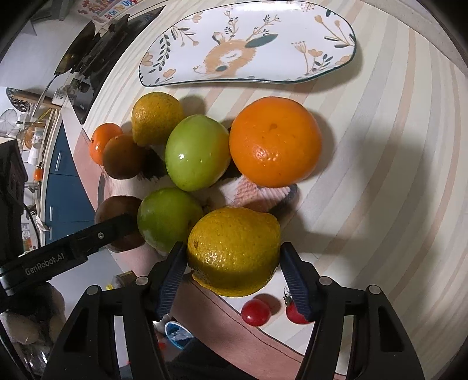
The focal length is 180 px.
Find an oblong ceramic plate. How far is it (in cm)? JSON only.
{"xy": [249, 43], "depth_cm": 14.8}
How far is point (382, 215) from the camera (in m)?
0.109
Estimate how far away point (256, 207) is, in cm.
15.0
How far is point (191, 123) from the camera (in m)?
0.122
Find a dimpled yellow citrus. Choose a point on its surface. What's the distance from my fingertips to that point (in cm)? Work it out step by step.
Where the fingertips would meet: at (234, 248), depth ~ 12.9 cm
Dimpled yellow citrus: at (232, 251), depth ~ 9.2 cm
Ahead = object depth - fingertip depth = 9.2 - 12.9 = -3.7 cm
Right of the fingertips ~ -0.1 cm
Down from the fingertips ~ -0.9 cm
Total distance = sqrt(ahead**2 + right**2 + down**2) = sqrt((-3.7)**2 + (-0.1)**2 + (-0.9)**2) = 3.8 cm
